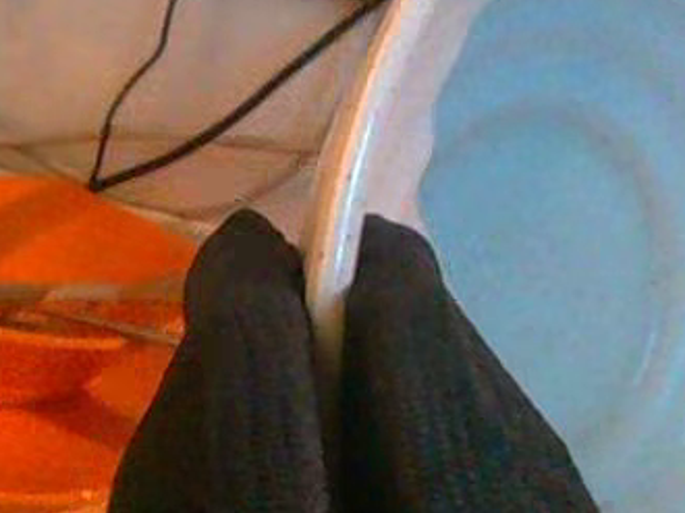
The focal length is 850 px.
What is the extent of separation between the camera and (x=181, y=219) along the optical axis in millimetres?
538

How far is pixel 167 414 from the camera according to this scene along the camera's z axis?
0.065 meters

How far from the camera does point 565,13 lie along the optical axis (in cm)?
13.4

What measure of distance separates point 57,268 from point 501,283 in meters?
0.308

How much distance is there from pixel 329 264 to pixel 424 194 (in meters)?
0.055

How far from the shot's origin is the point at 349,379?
0.244 ft

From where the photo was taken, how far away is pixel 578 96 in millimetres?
144

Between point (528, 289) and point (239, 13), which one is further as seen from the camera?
point (239, 13)

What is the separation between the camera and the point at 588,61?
0.465ft

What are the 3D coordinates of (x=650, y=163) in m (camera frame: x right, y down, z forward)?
(0.055, -0.017, 0.156)

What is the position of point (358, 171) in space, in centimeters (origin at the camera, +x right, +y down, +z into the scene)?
(0.1, -0.8, 7.9)

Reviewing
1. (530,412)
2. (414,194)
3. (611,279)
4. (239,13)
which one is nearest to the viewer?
(530,412)

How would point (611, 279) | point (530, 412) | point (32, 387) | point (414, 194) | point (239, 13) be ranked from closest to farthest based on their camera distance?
point (530, 412)
point (414, 194)
point (611, 279)
point (32, 387)
point (239, 13)

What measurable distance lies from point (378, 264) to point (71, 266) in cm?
35.2

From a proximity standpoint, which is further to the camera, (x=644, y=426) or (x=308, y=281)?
(x=644, y=426)

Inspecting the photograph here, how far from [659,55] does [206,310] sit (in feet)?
0.353

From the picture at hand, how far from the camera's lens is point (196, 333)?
0.070 meters

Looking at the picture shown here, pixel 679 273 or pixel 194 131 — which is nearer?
pixel 679 273

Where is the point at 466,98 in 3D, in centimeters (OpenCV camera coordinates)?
(1.9, -2.4, 13.0)

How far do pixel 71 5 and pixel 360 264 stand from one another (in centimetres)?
47.0

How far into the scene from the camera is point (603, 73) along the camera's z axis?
14.4 cm

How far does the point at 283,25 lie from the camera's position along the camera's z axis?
49.8cm
